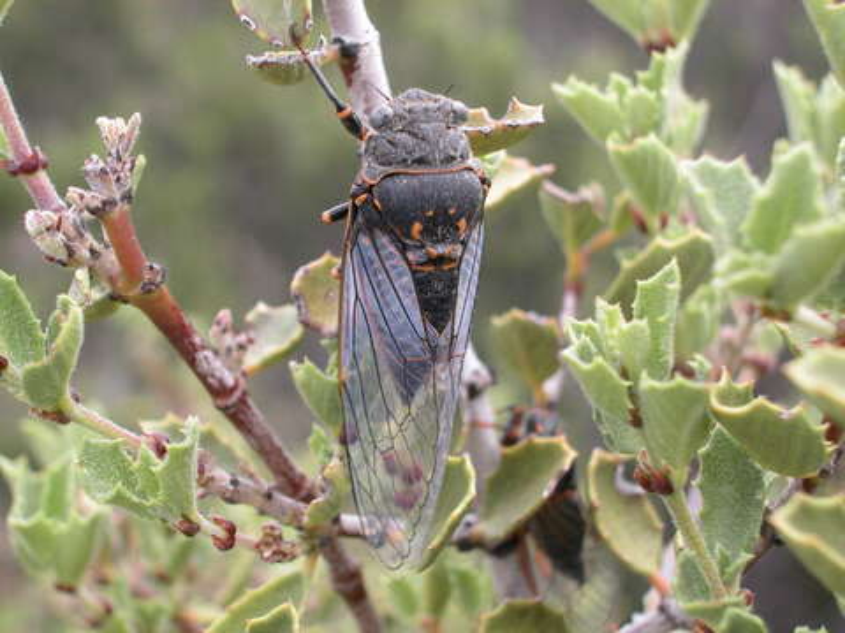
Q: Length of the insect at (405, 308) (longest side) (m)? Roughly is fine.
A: About 0.03 meters
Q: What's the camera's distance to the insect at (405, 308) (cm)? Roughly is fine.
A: About 9 centimeters
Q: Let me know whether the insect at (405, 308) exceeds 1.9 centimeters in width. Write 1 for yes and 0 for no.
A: 0
